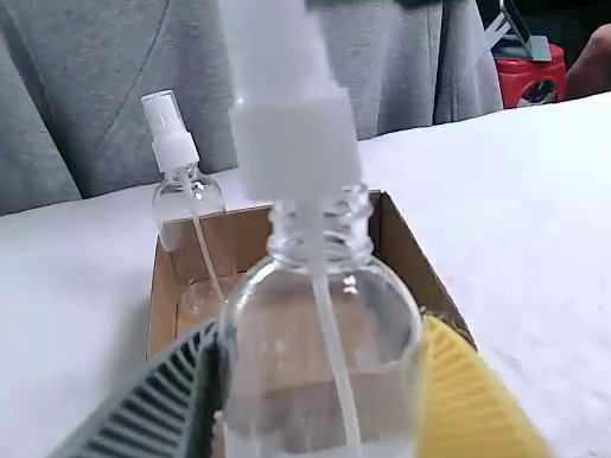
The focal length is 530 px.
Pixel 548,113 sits 23 in from the camera.
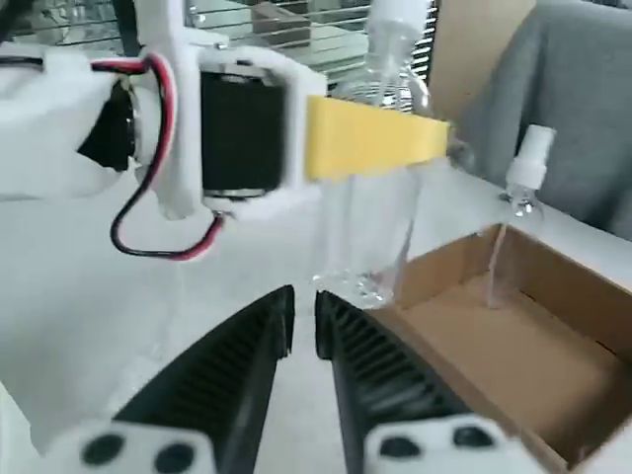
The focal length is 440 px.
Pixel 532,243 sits 15 in from the camera.
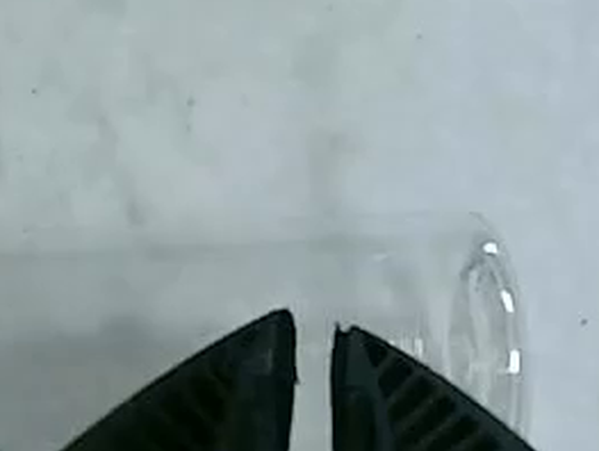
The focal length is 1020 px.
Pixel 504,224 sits 8 in from the camera.
